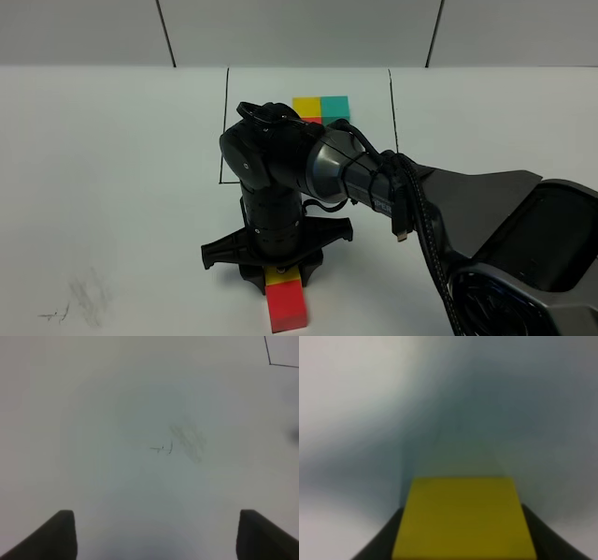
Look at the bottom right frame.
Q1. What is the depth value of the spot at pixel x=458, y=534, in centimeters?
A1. 8.7 centimeters

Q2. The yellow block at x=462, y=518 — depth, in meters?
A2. 0.092 meters

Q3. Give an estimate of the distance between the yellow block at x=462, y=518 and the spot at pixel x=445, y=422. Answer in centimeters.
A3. 3.6 centimeters

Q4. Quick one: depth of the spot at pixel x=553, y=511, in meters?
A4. 0.125 meters

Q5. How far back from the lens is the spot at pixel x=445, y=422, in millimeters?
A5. 107 millimeters

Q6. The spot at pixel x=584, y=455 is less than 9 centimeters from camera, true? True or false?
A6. False

